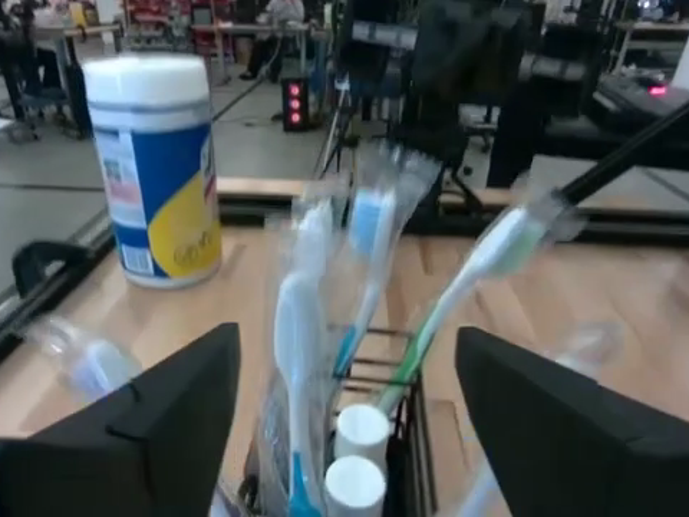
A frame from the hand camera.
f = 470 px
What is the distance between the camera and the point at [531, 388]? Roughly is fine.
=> 8 centimeters
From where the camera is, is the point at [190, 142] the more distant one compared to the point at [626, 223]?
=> No
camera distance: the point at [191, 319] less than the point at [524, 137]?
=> Yes
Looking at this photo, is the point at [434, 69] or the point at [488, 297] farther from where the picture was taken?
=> The point at [488, 297]
